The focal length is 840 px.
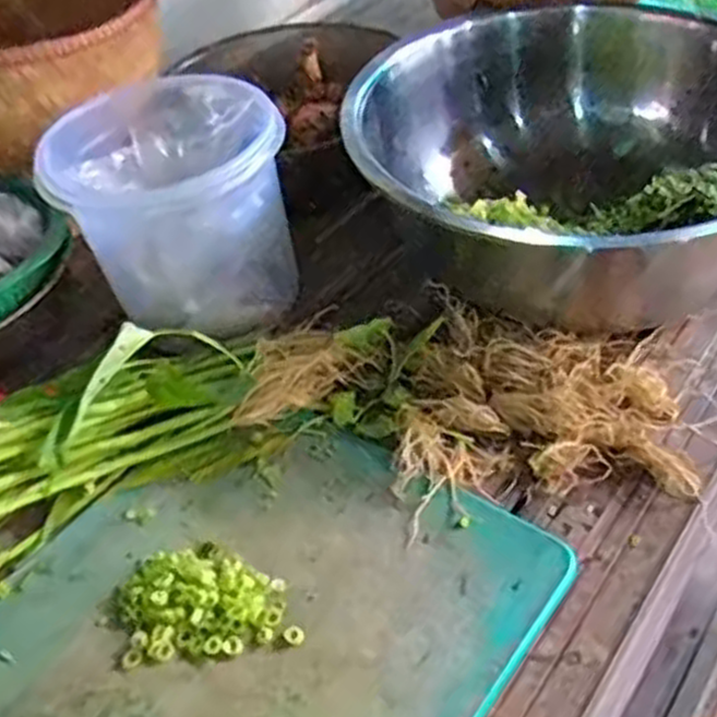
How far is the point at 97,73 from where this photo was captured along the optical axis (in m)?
0.71

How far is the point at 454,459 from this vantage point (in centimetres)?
57.5

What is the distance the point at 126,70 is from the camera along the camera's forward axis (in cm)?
72.5

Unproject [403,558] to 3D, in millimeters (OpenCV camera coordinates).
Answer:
(29, 123, 529)

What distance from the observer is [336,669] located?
0.48 m

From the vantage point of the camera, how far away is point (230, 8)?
1.21 meters

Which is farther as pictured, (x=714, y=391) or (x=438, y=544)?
(x=714, y=391)

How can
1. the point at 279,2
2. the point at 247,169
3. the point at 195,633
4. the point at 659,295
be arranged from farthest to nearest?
the point at 279,2, the point at 659,295, the point at 247,169, the point at 195,633

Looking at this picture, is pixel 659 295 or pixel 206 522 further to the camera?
pixel 659 295

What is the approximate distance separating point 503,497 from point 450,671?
0.13 meters

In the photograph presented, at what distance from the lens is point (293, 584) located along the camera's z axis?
528 mm

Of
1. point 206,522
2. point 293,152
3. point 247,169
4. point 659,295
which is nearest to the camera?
point 206,522

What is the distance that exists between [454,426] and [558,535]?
10.5 centimetres

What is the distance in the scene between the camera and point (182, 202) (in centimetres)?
64.2

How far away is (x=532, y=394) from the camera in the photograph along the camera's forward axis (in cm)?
59.5

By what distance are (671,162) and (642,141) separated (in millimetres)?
34

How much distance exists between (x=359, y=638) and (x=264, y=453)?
0.16 meters

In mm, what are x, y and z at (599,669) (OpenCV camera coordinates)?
(137, 176, 473)

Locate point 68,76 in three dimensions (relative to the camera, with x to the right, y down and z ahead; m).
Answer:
(-0.229, -0.226, 0.701)

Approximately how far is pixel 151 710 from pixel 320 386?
245mm

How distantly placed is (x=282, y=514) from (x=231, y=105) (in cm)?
32.0

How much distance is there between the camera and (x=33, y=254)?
2.252ft

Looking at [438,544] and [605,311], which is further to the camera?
[605,311]
